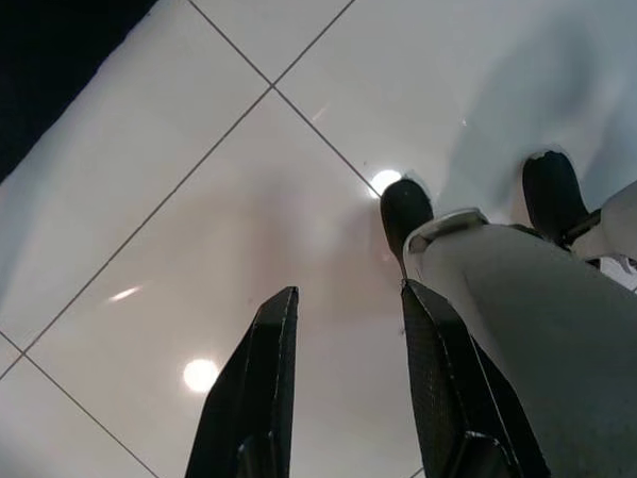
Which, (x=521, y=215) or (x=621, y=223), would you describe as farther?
(x=521, y=215)

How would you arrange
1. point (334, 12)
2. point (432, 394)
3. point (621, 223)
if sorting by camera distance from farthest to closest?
point (334, 12), point (621, 223), point (432, 394)

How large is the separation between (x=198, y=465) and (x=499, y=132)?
2.099 ft

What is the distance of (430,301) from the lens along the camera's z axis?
0.097 metres

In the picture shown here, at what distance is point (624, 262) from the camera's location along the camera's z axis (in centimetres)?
47.5

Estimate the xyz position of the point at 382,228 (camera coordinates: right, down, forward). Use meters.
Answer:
(0.095, -0.016, 0.639)

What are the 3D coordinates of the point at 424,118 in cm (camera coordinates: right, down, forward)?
(15.2, -17.2, 61.2)

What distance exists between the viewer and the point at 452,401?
2.89 inches

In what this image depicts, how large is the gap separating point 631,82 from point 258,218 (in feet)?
1.835

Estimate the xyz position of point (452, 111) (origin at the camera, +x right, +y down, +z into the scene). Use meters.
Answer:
(0.190, -0.182, 0.609)

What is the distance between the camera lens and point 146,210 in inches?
25.66

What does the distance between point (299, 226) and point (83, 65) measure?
0.385 meters

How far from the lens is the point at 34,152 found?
0.652 m

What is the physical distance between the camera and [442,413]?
77 mm

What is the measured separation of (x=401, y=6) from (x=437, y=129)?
0.175 meters

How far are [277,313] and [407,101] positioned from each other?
57.3 centimetres

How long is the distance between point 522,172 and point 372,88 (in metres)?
0.248

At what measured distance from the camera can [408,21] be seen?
0.594 meters

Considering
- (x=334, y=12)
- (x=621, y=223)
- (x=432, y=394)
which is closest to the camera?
(x=432, y=394)

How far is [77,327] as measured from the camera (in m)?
0.706

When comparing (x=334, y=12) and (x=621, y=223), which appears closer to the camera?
(x=621, y=223)

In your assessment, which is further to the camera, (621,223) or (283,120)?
(283,120)

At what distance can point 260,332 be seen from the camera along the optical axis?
8.8cm
